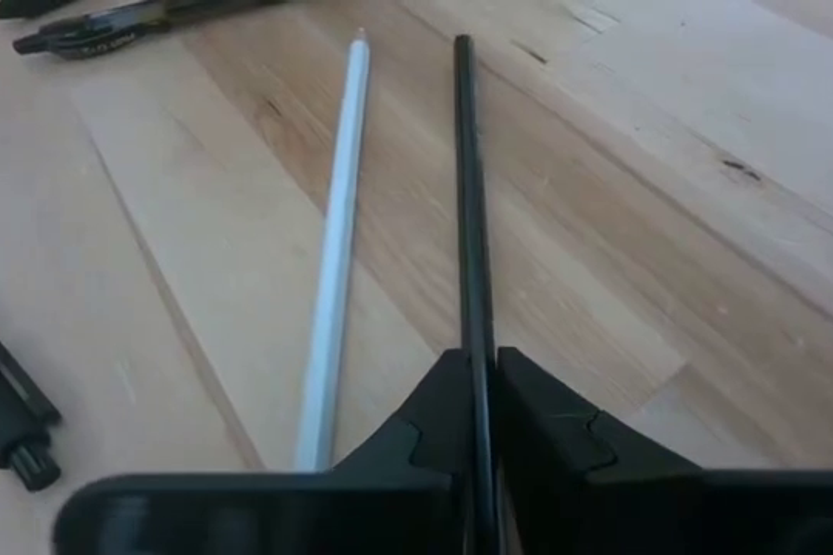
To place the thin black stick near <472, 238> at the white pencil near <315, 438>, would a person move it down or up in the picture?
Down
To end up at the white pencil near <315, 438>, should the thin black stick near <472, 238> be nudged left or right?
Left
